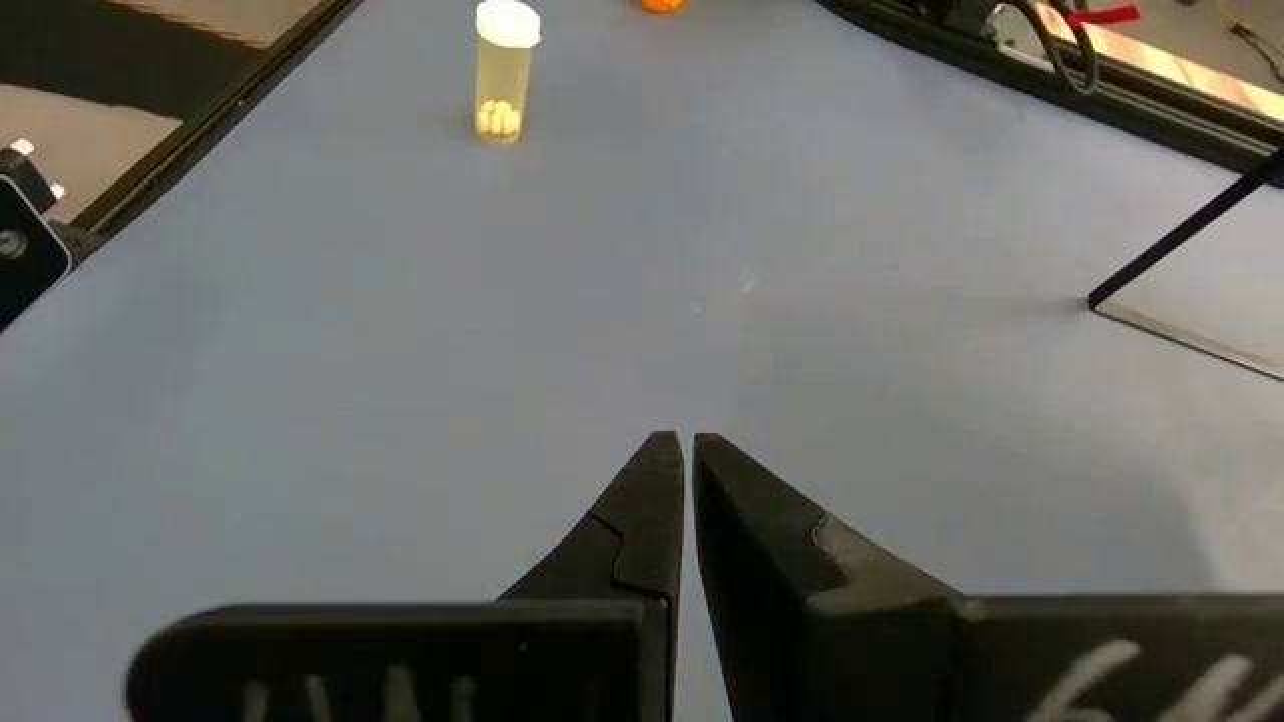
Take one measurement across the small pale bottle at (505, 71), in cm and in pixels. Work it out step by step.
Physical size ≈ 2.2 cm
Endpoints: (479, 71), (529, 72)
Size in the image = √((529 - 479)² + (72 - 71)²) = 50 px
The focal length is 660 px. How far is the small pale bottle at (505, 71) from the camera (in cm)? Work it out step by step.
Distance = focal length × physical size / size in the image = 660 × 2.2 / 50 = 29.0 cm
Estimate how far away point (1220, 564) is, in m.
0.287
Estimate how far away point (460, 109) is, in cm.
33.3
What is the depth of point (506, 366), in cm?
25.7
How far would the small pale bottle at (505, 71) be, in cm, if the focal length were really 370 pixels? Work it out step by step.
Distance = focal length × physical size / size in the image = 370 × 2.2 / 50 = 16.3 cm
